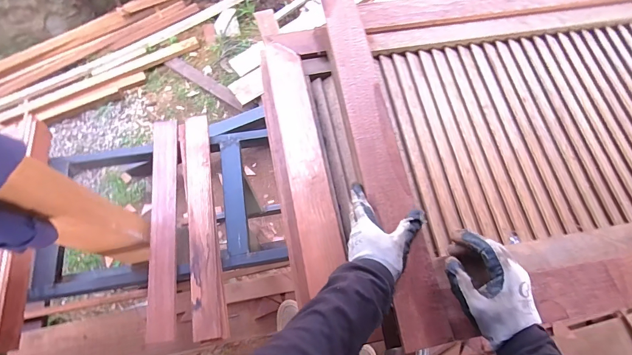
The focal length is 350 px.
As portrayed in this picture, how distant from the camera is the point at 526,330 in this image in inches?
15.54

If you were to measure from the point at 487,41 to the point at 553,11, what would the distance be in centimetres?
14.5

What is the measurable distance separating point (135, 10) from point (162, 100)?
0.656 metres

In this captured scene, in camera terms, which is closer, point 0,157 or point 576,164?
point 0,157

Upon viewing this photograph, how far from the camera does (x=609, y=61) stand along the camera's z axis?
64.6 centimetres

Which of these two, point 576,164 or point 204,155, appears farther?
point 204,155

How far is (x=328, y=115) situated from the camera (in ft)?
2.184

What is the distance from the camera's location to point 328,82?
69.2cm

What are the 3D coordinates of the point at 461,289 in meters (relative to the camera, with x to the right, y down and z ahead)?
(0.173, 0.132, 0.412)

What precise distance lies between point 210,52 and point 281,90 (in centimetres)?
204.5

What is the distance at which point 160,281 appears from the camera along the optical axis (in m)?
0.889

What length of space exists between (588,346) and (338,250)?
117.7cm

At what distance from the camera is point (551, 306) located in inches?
18.19

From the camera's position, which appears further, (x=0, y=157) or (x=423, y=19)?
(x=423, y=19)

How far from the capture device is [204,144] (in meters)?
1.013

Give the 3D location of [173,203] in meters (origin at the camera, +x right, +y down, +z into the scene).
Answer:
(-0.385, 0.071, 0.956)

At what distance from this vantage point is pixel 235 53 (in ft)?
7.993

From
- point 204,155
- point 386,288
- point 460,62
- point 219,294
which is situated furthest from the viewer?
point 204,155

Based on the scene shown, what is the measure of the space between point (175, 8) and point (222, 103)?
0.813 m

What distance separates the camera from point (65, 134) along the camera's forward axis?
224.1 cm

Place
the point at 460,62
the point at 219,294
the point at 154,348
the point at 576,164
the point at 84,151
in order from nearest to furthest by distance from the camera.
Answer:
1. the point at 576,164
2. the point at 460,62
3. the point at 219,294
4. the point at 154,348
5. the point at 84,151

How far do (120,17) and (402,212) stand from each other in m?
2.636

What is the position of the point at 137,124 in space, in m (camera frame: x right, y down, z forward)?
(-1.170, -0.352, 2.313)
